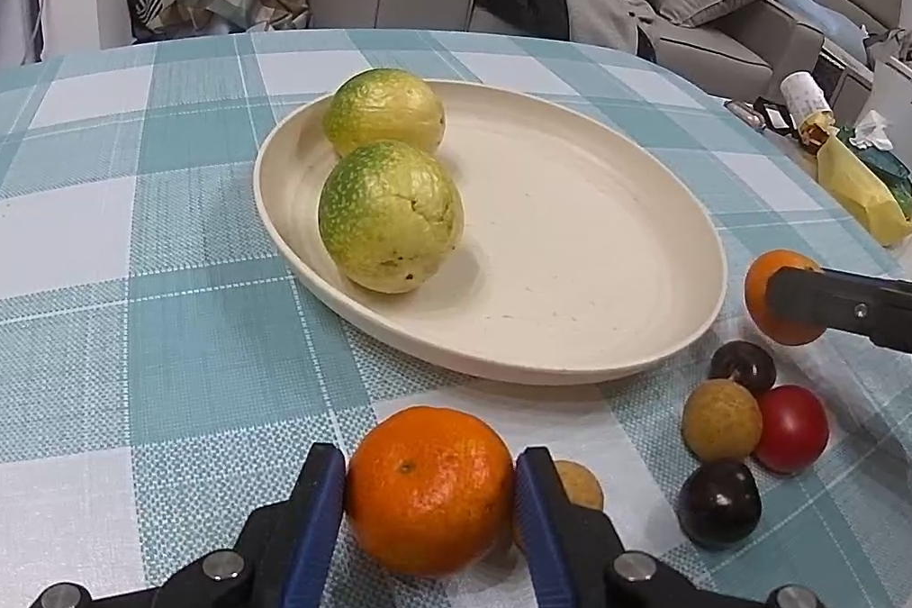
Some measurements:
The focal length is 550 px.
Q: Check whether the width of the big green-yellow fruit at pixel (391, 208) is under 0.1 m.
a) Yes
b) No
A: a
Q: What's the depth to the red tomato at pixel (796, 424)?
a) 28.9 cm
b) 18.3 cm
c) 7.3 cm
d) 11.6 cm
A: b
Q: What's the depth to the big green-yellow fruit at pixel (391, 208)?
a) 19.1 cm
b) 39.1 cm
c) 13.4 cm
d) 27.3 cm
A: a
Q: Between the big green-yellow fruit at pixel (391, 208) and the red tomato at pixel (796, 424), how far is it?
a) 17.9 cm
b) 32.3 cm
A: a
